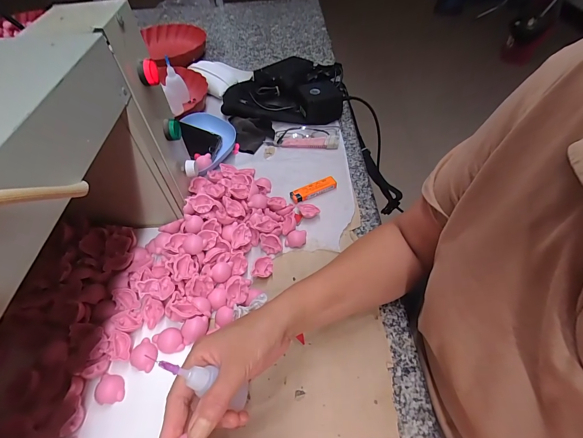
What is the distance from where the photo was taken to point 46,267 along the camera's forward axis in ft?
1.28

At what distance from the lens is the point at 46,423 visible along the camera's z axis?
0.30 m

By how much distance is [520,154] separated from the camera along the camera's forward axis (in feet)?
0.68

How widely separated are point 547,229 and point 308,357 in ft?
0.87

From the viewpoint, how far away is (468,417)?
25.4 cm

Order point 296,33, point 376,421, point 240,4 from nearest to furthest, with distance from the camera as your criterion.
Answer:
point 376,421, point 296,33, point 240,4

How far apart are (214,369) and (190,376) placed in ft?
0.07

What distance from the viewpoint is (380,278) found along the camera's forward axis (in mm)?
337

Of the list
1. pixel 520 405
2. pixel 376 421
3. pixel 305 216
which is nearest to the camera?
pixel 520 405

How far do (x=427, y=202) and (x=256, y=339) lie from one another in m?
0.21

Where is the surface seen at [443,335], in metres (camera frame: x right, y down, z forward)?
(0.141, 0.108, 0.278)

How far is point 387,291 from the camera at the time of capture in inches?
13.82

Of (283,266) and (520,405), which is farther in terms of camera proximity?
(283,266)

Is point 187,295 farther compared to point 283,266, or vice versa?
point 283,266

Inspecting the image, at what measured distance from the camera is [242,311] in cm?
37.3

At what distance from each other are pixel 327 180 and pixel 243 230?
0.17m

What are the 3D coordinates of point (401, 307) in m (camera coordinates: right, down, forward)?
(0.142, 0.114, 0.387)

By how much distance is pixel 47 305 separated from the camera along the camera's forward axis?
36.8 centimetres

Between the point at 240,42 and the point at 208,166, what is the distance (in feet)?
2.10

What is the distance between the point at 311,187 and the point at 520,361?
1.168 ft

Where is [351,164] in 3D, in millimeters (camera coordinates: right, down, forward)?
(112, -101, 557)

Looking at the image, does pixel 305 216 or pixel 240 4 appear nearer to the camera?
pixel 305 216

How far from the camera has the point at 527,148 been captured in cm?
20.4
